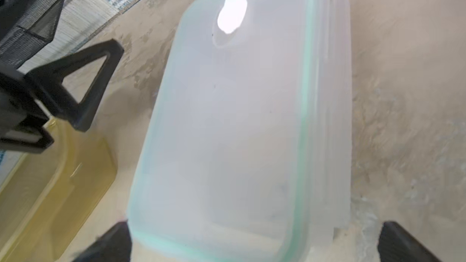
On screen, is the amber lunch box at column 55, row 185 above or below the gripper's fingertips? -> above
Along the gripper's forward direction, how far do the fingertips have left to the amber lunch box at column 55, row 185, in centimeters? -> roughly 14.3cm
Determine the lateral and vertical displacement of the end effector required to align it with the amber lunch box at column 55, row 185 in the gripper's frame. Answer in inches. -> left by 8.7in and down by 4.6in
